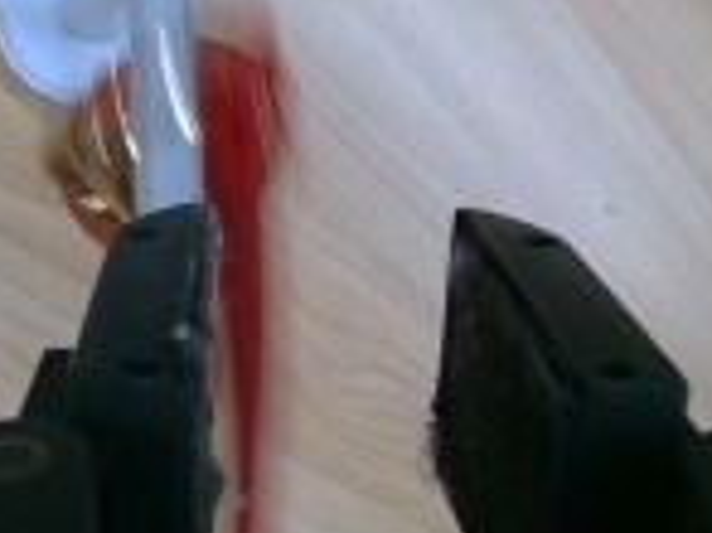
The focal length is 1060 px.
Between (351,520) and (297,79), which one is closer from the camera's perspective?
(297,79)

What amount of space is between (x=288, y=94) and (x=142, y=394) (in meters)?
0.263

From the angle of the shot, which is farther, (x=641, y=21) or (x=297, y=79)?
(x=641, y=21)

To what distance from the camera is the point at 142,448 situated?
75 mm

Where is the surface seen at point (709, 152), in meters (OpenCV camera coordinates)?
(0.119, -0.039, 0.372)

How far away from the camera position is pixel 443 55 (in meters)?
0.341

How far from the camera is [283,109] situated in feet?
1.080

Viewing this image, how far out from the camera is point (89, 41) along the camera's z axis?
294 millimetres

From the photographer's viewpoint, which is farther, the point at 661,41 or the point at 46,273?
the point at 661,41

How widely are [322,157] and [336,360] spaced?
6.6cm

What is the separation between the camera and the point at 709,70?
36.7cm

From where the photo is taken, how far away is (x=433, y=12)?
33.8 cm

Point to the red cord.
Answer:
(239, 312)

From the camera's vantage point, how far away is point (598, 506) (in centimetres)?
7.6

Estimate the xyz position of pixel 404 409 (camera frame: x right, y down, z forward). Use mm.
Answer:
(15, 47, 354)

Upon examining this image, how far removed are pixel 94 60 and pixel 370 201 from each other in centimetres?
9.8

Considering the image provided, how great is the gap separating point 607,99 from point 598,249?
50mm

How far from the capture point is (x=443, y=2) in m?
0.339
